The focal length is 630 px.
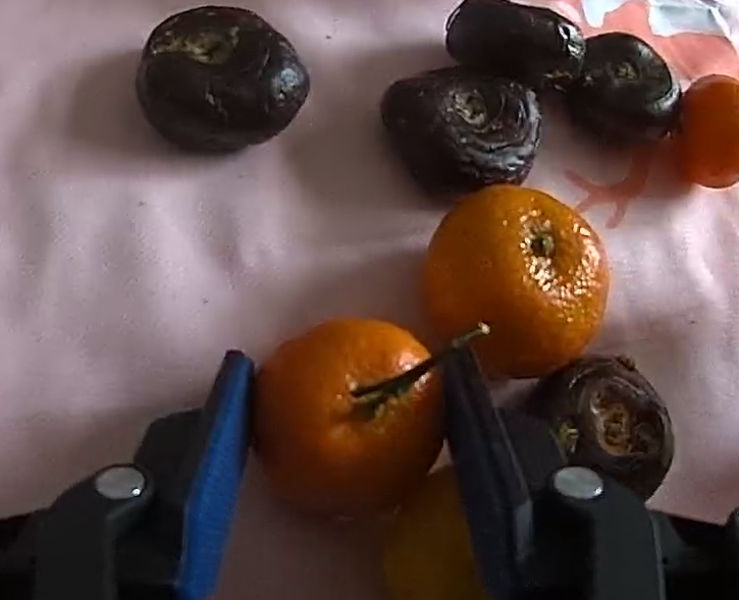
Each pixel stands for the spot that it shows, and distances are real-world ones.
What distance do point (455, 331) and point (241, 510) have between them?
0.196 feet

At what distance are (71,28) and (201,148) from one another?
0.060 meters

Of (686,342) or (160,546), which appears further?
(686,342)

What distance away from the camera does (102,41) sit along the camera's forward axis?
0.158 metres

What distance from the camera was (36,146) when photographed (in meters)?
0.142

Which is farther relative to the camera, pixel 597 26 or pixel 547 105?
pixel 597 26

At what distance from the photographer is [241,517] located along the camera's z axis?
125 mm

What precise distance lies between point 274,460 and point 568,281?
0.071 m

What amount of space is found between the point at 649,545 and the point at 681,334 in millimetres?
119

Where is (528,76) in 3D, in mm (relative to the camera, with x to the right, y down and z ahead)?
(46, -62, 166)

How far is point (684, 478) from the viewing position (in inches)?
6.04

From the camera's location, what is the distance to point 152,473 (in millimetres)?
87

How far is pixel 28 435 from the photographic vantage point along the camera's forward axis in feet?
0.393

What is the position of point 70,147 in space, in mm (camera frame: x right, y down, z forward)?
(-77, -38, 145)

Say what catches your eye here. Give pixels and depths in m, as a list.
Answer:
- dark wrinkled fruit (600, 421): 0.134 m
- yellow fruit (427, 568): 0.108 m
- bigger mandarin (517, 278): 0.128 m
- stemmed mandarin (335, 436): 0.110 m

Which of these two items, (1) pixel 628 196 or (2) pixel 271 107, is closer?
(2) pixel 271 107

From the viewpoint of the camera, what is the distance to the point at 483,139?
0.154m

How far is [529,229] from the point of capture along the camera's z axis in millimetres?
132
